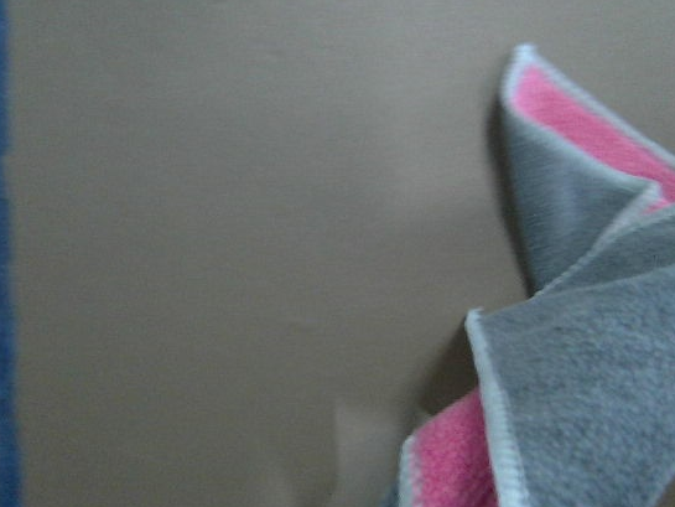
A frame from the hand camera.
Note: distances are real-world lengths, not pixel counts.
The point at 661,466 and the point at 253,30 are 19.2 cm apart.
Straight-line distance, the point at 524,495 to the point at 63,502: 15.9 cm.
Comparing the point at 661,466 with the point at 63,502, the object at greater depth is the point at 63,502.
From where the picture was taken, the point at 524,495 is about 14.3 cm away.
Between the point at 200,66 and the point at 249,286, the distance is 8.3 cm.
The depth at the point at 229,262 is 21.1 cm.
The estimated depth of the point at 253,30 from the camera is 21.2 cm.
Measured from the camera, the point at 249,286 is 21.1 cm away.
